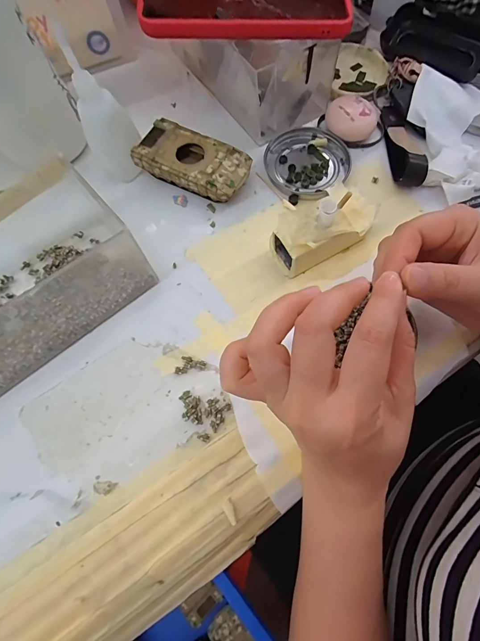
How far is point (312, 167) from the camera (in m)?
0.31
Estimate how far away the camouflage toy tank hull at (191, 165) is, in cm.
29.7
